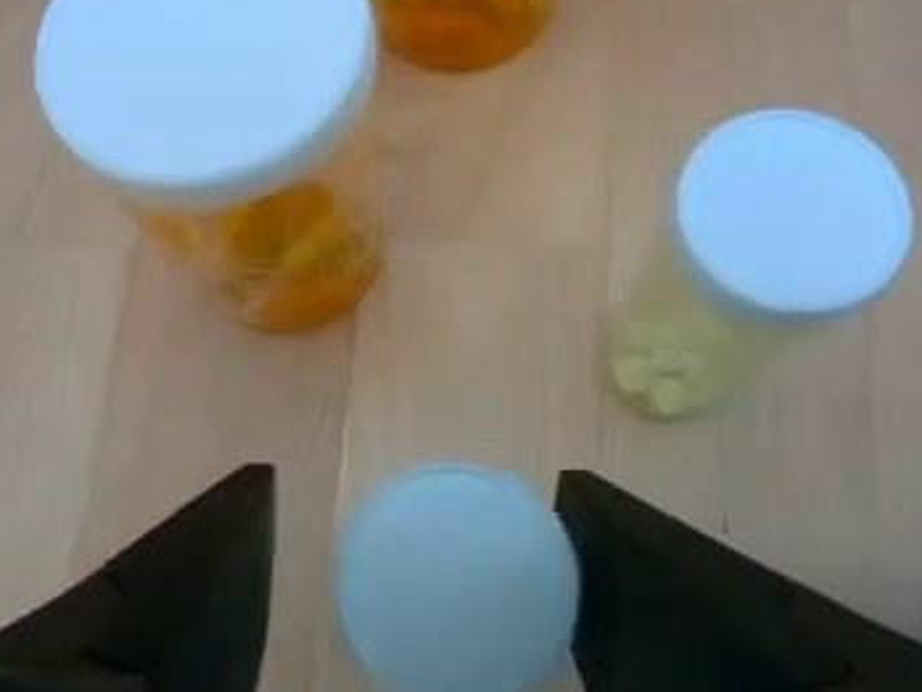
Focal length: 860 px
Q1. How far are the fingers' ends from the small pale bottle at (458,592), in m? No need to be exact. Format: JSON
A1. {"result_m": 0.02}

